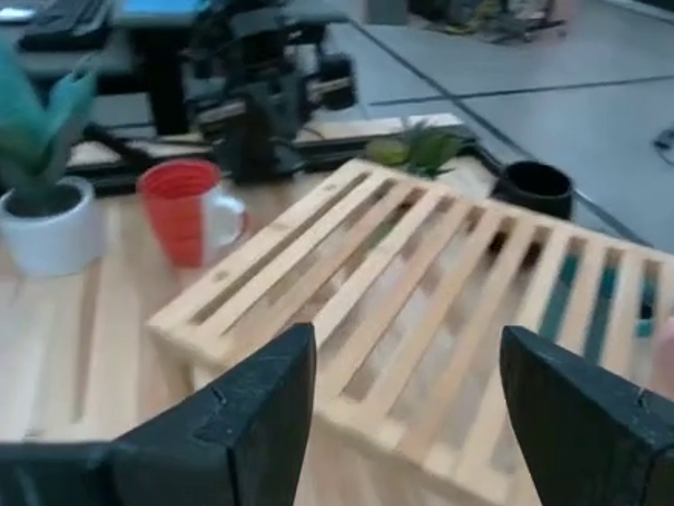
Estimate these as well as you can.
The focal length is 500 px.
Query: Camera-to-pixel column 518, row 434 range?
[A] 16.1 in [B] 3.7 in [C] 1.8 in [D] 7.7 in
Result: [B]
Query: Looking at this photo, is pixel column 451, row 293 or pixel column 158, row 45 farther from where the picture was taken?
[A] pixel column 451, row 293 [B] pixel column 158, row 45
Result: [B]
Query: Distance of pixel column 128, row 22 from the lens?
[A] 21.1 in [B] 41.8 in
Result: [B]
